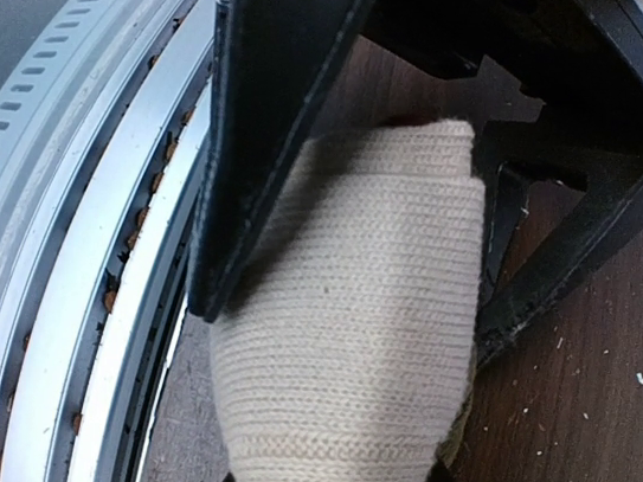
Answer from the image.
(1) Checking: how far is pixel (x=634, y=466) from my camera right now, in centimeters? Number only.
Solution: 9.3
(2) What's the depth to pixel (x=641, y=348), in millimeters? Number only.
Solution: 108
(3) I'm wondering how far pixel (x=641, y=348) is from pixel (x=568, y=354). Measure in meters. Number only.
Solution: 0.034
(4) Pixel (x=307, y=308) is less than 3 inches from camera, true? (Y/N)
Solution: Y
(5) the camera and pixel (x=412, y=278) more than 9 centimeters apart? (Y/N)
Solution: N
